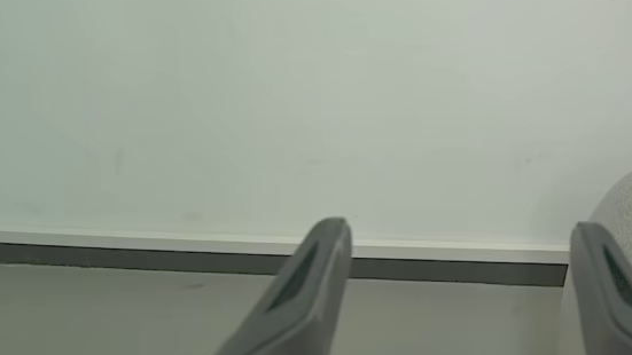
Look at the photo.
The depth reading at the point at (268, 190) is 0.841 meters.
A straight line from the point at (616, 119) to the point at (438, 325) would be 0.366 meters long.
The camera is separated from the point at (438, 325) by 0.753 meters.
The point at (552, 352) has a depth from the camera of 0.672 meters.
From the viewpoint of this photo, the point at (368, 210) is 0.809 meters away.
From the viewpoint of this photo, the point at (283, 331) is 0.088 meters away.
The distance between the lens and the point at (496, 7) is 0.621 meters.
